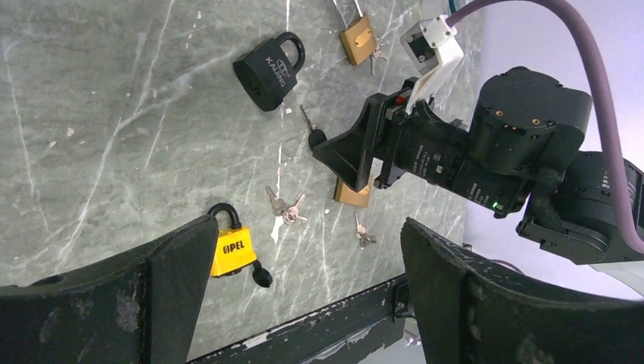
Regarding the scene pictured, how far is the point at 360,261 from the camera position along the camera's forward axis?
50.3cm

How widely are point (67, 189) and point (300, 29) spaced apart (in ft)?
0.912

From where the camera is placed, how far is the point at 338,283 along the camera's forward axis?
1.538 ft

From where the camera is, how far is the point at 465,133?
29.1cm

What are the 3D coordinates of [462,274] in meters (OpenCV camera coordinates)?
(0.036, 0.023, 0.084)

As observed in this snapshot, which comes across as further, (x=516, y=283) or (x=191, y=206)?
(x=191, y=206)

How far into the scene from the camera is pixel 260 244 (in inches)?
14.27

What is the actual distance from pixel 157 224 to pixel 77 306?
0.235 metres

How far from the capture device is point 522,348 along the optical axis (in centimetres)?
6.0

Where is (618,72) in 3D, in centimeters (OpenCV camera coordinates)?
(60.1, -22.6, 65.6)

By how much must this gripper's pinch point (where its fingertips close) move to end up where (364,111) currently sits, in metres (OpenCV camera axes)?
(0.045, -0.083, 0.144)

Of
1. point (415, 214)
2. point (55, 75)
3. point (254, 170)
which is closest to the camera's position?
point (55, 75)

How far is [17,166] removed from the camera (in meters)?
0.212

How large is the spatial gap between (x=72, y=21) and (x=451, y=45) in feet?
0.928

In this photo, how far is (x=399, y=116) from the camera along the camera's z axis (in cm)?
28.5

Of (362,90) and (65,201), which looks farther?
(362,90)

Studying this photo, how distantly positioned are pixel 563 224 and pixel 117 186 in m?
0.344

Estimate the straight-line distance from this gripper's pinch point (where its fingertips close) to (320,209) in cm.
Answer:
27.7

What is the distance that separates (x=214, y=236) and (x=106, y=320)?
0.073 metres

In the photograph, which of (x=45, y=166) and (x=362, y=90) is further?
(x=362, y=90)

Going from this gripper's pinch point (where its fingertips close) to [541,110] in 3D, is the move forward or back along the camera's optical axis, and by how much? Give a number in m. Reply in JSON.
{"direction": "forward", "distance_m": 0.060}

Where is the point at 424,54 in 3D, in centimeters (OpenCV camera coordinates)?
(8.5, -10.7, 27.1)

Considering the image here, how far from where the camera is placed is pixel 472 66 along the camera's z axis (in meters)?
0.753

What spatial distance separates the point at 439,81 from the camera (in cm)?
28.9

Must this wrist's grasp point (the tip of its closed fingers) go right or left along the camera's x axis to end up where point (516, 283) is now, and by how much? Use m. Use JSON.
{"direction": "right", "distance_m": 0.052}

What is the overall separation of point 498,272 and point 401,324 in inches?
23.33

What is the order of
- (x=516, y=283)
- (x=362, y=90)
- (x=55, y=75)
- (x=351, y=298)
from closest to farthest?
(x=516, y=283) < (x=55, y=75) < (x=362, y=90) < (x=351, y=298)
